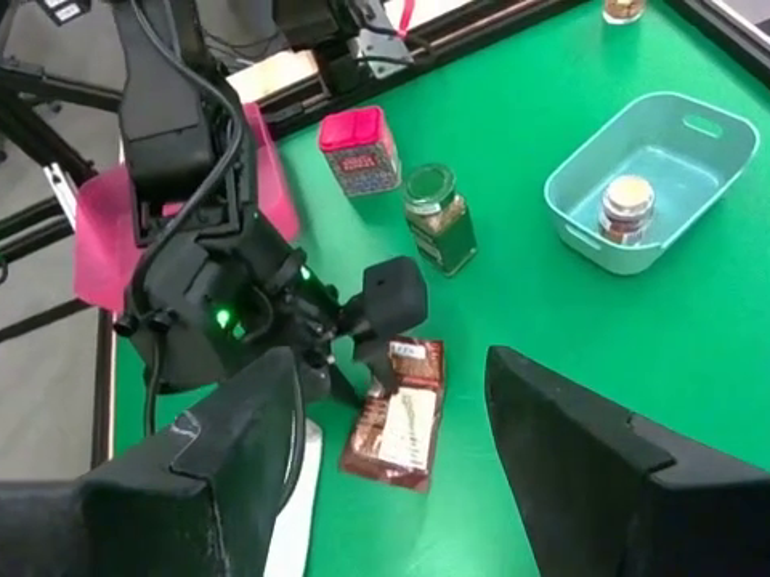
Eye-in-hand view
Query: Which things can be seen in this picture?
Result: There is a black robot arm, dark gripper fingers, a brown packet, several small jars, a pink bin and a light blue-green basket on a green surface.
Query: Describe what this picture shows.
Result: A black robot arm reaches toward a brown packet on a green tabletop, with small jars and plastic bins nearby.
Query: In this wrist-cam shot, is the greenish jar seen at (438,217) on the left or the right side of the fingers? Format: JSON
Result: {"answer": "right"}
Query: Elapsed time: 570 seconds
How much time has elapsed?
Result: The elapsed time is 570 seconds.
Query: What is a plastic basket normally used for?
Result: It is normally used for holding and carrying small items.
